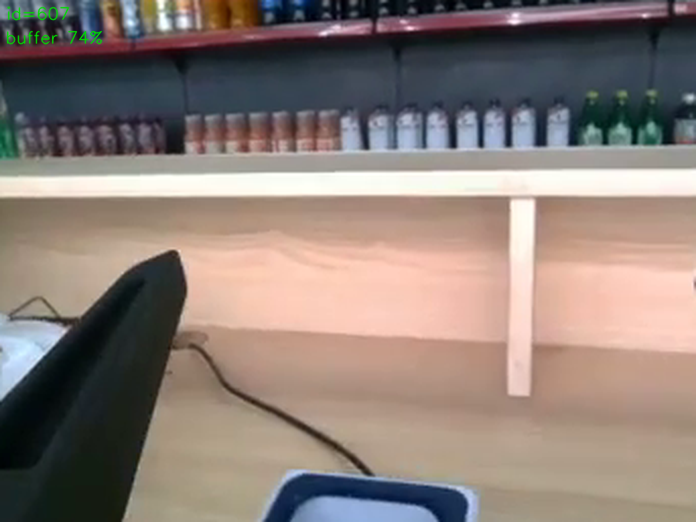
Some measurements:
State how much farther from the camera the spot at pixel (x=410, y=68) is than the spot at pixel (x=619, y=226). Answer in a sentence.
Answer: The spot at pixel (x=410, y=68) sits deeper in the scene than the spot at pixel (x=619, y=226), by 161 centimetres.
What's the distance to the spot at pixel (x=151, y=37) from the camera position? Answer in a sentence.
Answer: The spot at pixel (x=151, y=37) is at a depth of 220 centimetres.
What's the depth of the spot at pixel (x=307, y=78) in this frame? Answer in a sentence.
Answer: Looking through the camera, the spot at pixel (x=307, y=78) is about 226 centimetres away.
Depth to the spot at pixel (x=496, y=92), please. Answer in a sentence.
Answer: In camera coordinates, the spot at pixel (x=496, y=92) has a depth of 210 centimetres.
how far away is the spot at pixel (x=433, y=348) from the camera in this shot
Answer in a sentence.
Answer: The depth of the spot at pixel (x=433, y=348) is 64 centimetres.
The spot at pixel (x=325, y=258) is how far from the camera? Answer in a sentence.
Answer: The spot at pixel (x=325, y=258) sits 66 centimetres from the camera.
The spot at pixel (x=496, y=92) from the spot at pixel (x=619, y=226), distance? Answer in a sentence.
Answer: The real-world distance between the spot at pixel (x=496, y=92) and the spot at pixel (x=619, y=226) is approximately 164 centimetres.
